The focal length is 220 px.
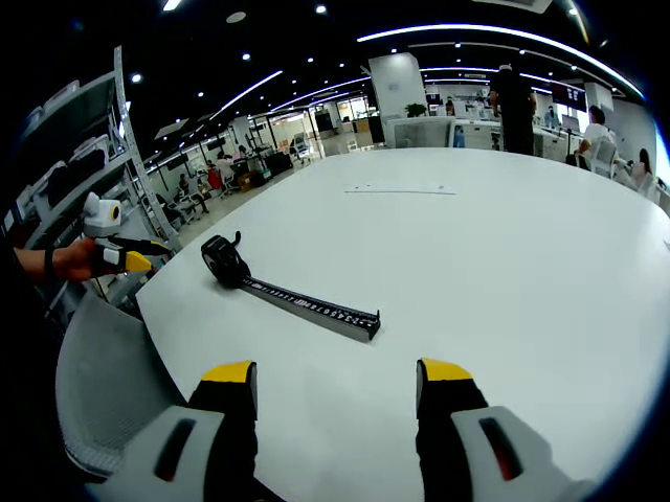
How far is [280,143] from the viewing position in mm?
5319

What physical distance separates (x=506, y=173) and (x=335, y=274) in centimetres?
62.8

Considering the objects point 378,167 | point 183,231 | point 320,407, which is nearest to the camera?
point 320,407

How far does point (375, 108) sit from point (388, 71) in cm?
118.1

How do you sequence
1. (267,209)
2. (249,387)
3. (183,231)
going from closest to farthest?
(249,387), (267,209), (183,231)

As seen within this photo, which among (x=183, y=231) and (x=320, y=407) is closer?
(x=320, y=407)

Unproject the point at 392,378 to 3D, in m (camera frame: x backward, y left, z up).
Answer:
(-0.177, -0.049, -0.109)

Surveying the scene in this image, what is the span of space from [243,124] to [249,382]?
6935mm

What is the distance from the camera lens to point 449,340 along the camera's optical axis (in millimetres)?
190

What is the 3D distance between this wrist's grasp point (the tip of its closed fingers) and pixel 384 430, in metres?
0.087

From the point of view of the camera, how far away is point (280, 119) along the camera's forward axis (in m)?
5.255

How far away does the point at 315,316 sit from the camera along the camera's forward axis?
0.825 feet

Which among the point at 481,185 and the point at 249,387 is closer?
the point at 249,387

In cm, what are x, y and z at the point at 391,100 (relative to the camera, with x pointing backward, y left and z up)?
(-452.3, -134.8, 408.1)

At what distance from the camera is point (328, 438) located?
141 mm

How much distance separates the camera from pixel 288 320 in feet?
0.873

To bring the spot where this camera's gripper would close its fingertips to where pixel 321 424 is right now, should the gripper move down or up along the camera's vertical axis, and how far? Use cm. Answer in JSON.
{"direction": "down", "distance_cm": 8.3}

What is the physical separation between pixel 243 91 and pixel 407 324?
242.64 inches

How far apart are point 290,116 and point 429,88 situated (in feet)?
13.352

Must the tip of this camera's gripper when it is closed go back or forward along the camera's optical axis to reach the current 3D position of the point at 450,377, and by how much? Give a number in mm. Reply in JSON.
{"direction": "back", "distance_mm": 49}

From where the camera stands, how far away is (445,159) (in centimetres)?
69.2

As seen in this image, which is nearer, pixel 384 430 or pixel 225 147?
pixel 384 430

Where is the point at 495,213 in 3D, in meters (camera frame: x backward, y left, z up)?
(-0.343, -0.303, 0.087)

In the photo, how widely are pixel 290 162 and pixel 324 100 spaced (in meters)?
2.178

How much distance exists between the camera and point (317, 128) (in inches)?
204.50

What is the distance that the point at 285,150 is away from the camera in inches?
207.87

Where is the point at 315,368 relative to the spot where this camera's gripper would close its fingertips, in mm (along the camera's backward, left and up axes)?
(-79, 27, -49)
